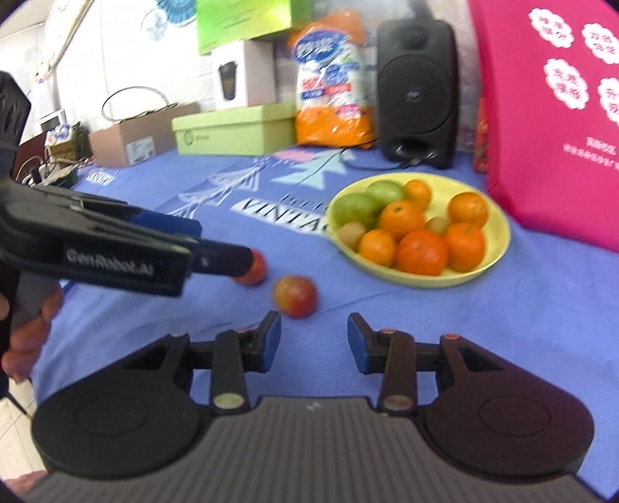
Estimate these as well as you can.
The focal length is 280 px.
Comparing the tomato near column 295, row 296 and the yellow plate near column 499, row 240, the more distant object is the yellow plate.
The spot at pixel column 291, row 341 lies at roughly 18.0 cm from the camera.
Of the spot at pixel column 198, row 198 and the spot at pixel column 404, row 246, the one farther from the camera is the spot at pixel column 198, row 198.
